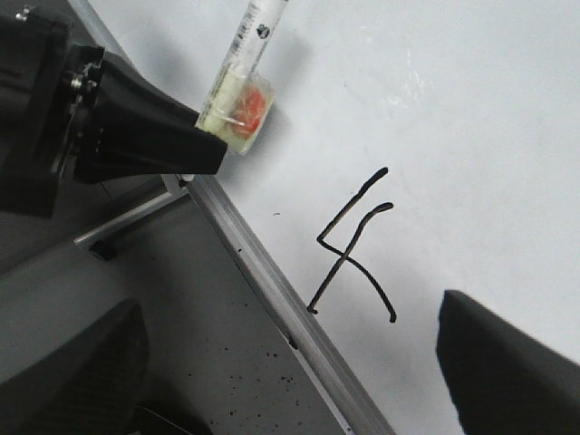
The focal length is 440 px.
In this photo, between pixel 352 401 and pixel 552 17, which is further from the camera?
pixel 352 401

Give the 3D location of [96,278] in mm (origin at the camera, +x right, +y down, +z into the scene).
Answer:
(-566, 203, 1284)

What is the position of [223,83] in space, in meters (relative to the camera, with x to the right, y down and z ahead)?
(-0.036, -0.064, 0.231)

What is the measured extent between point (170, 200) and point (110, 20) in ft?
3.160

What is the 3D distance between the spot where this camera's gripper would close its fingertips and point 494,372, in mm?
48

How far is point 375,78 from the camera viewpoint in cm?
23.9

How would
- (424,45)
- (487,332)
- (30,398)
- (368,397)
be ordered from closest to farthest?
(30,398)
(487,332)
(424,45)
(368,397)

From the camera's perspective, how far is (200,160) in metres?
0.242

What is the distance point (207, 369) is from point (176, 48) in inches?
38.45

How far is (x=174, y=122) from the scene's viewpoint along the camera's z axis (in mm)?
228

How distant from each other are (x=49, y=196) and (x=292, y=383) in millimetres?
1007

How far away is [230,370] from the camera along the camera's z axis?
1.140m

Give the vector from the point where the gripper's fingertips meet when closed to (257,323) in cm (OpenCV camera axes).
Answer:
(-9.5, 27.0, 104.9)

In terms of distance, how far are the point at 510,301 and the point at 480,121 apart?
3.22 inches

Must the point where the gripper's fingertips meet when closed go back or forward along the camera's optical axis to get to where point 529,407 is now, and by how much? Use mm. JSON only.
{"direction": "back", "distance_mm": 41}

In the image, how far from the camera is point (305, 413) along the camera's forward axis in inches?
41.73

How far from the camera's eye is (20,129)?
17.8 centimetres

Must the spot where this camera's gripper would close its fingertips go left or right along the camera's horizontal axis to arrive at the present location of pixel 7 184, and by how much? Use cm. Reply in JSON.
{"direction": "left", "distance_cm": 11.7}

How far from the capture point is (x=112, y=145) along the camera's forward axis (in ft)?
0.728

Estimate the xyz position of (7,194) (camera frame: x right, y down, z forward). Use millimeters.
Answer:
(-119, -6, 186)

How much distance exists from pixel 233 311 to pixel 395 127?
103.7 cm

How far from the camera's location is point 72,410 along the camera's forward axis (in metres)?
0.078

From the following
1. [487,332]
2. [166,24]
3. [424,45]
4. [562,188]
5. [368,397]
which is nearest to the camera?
[487,332]

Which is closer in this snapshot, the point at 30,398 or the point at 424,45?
the point at 30,398

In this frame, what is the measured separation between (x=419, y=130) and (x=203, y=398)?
107.9cm

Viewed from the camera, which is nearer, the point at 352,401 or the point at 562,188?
the point at 562,188

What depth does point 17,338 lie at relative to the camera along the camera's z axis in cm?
121.7
